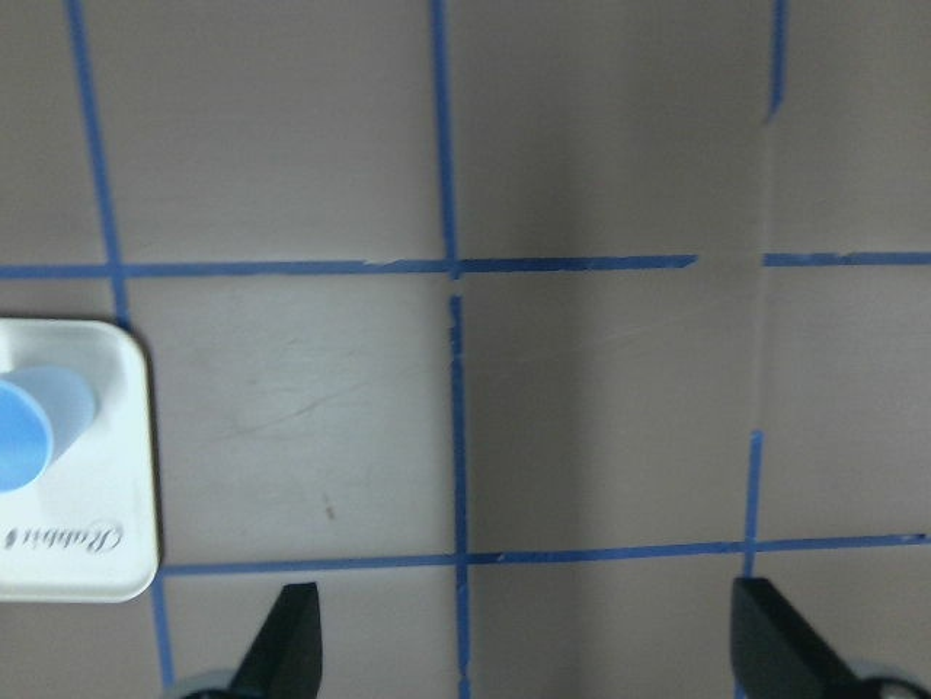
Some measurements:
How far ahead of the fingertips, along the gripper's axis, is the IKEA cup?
About 10.6 inches.
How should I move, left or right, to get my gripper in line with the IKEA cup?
Left.
